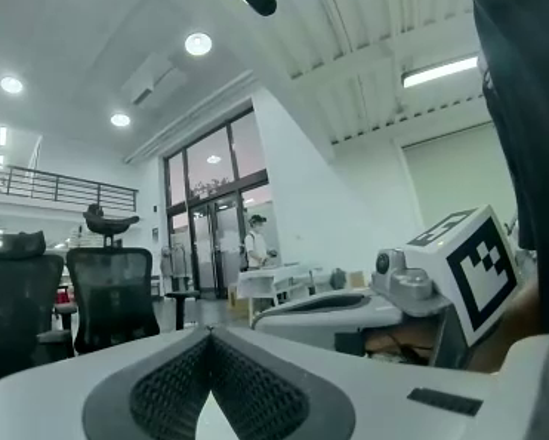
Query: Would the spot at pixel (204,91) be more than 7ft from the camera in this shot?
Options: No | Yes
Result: Yes
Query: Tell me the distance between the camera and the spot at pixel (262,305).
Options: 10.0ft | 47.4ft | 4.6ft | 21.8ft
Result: 10.0ft
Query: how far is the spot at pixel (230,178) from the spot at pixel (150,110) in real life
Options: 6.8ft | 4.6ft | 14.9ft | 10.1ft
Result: 10.1ft
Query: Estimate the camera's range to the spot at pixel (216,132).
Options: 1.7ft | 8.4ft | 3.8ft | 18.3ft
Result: 18.3ft
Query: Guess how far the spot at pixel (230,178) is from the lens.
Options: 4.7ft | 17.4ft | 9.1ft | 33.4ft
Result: 17.4ft
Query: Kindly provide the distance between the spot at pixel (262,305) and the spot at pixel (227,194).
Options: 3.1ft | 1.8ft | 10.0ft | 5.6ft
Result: 10.0ft
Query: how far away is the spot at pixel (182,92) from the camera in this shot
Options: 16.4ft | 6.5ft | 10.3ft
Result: 16.4ft
